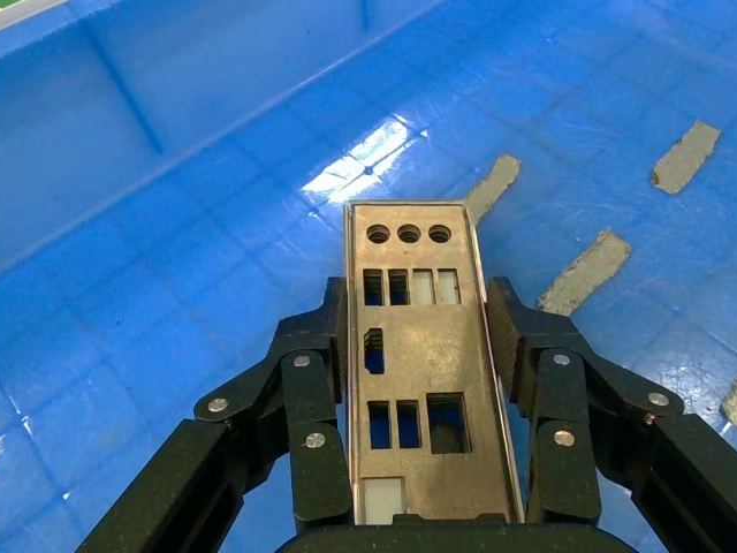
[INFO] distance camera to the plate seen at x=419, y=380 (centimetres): 15
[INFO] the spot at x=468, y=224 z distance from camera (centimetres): 18
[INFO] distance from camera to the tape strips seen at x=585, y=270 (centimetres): 18
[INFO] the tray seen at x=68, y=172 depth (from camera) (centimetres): 19
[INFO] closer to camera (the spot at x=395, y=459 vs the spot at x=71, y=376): spot at x=395, y=459
